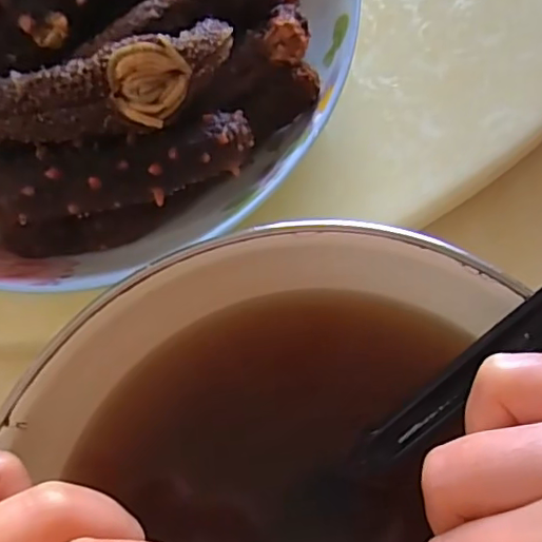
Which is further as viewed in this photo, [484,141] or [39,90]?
[484,141]

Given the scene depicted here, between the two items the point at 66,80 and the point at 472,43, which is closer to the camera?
the point at 66,80

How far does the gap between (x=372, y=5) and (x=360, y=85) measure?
0.114 ft

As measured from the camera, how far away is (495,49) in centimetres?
23.9

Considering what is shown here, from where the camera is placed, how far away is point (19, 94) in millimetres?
188

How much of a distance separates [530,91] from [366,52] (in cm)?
6.5

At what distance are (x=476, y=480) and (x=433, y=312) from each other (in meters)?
0.07

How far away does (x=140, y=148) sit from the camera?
0.639ft

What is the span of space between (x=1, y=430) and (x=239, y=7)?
5.89 inches

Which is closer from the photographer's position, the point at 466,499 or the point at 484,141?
the point at 466,499

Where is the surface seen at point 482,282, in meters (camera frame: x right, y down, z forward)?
(0.063, 0.003, 0.176)

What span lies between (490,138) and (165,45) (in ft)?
0.40

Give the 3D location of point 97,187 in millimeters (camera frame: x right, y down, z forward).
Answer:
(-53, -25, 194)

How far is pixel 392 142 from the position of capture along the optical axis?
0.24 m

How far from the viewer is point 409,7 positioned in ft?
0.81

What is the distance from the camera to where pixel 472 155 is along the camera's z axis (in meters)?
0.23

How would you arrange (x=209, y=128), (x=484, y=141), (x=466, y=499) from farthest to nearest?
1. (x=484, y=141)
2. (x=209, y=128)
3. (x=466, y=499)

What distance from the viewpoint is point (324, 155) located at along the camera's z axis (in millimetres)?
236

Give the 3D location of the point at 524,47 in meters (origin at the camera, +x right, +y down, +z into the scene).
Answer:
(0.100, -0.087, 0.238)

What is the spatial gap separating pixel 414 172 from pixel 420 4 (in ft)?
0.23

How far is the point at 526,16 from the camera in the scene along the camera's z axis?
24.1 centimetres

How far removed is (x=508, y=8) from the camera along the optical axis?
0.24m

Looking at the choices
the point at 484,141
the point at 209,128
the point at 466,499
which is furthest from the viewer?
the point at 484,141
